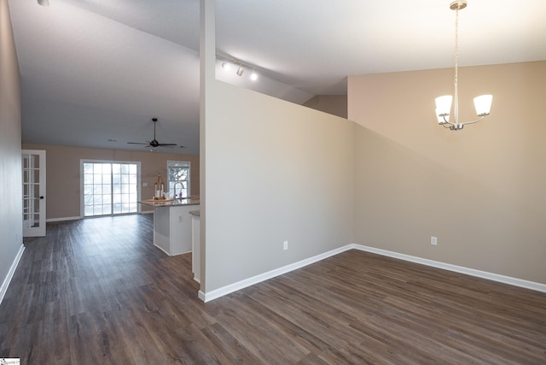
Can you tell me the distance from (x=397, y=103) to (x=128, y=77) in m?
4.90

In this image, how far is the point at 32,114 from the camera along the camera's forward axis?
223 inches

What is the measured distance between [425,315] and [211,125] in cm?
289

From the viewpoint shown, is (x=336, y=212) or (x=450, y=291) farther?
(x=336, y=212)

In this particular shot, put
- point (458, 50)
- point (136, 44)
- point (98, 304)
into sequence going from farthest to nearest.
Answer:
point (136, 44) → point (458, 50) → point (98, 304)

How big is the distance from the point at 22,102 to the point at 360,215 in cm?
725

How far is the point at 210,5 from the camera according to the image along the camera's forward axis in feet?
8.45

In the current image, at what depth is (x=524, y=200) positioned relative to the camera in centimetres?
312

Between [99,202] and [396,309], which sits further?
[99,202]

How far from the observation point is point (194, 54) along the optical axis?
13.7 feet

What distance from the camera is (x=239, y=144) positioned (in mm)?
2900

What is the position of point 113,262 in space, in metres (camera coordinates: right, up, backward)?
(-2.47, -1.24, -3.82)

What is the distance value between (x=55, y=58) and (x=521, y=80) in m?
6.74

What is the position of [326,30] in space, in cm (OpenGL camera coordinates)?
(64, 183, -297)

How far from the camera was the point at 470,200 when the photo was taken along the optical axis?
3461 millimetres

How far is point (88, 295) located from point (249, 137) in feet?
8.39

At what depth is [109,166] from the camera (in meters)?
8.82

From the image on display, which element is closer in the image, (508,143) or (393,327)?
(393,327)

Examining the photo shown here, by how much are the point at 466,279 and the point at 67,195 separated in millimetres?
10413

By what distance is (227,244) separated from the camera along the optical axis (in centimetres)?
284

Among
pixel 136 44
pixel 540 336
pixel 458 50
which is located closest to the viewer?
pixel 540 336

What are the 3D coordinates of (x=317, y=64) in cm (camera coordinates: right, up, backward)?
(73, 192, -402)

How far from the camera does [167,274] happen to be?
339 centimetres
